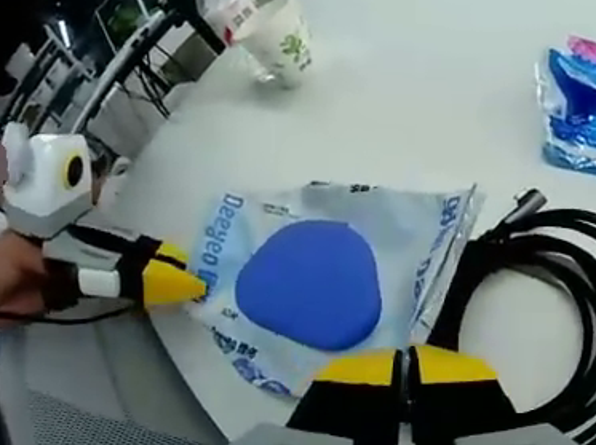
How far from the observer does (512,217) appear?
135 millimetres

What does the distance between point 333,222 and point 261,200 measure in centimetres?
7.1

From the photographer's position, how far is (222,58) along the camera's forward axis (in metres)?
0.56

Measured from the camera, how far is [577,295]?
4.30 inches

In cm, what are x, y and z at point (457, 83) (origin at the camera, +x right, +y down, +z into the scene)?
(11.3, -10.3, 21.3)

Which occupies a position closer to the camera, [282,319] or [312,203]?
[282,319]

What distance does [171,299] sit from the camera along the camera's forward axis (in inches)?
9.10

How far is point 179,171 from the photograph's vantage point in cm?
41.0

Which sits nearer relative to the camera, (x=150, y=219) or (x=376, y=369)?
(x=376, y=369)

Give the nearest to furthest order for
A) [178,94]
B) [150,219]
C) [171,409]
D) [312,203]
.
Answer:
[312,203], [171,409], [150,219], [178,94]

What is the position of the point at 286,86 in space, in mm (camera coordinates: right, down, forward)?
(-17, -142, 340)

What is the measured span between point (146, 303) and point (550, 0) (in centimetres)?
42.2

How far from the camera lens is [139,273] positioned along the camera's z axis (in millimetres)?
219

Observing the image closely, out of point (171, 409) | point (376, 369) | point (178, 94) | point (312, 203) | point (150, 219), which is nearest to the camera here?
point (376, 369)

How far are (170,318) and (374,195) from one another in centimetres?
21.9

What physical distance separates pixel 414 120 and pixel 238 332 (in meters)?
0.19

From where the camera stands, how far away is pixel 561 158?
13.9 cm

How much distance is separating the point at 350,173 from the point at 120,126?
1.54 m

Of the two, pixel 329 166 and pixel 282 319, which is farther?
pixel 329 166

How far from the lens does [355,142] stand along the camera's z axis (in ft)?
0.80

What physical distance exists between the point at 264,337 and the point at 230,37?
0.30m

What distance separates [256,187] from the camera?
291 millimetres

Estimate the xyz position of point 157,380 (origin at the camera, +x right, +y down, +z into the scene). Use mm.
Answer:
(-141, 145, 274)
